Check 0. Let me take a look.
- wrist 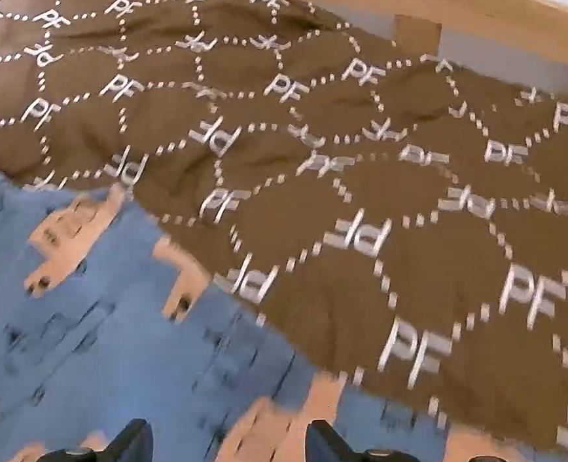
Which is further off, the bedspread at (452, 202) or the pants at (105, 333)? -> The bedspread
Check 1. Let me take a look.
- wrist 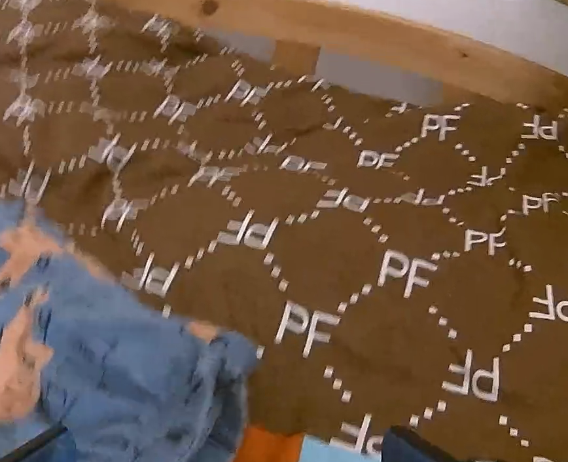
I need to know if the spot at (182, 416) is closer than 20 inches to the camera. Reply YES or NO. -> YES
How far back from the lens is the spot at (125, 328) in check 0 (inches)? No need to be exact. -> About 9 inches
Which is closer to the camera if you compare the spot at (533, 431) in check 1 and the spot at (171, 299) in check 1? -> The spot at (533, 431) in check 1
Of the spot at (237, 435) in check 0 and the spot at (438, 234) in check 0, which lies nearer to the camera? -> The spot at (237, 435) in check 0
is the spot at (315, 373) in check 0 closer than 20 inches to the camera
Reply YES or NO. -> YES
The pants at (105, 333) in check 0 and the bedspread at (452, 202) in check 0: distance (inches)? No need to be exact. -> About 8 inches
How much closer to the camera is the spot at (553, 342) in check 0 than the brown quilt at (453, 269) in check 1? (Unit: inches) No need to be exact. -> 3 inches
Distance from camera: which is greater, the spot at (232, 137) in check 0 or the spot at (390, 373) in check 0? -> The spot at (232, 137) in check 0
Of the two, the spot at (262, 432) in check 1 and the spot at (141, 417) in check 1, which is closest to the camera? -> The spot at (141, 417) in check 1
